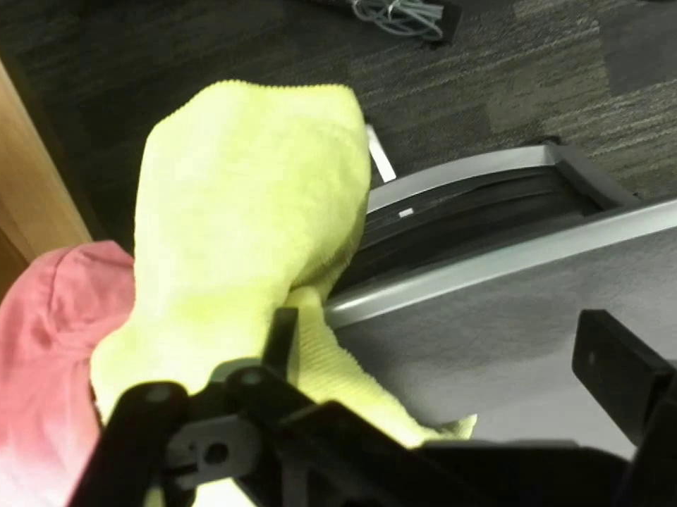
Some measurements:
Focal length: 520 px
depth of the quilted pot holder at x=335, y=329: Not found
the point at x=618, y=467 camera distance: 8.9 cm
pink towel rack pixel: No pink towel rack in this image
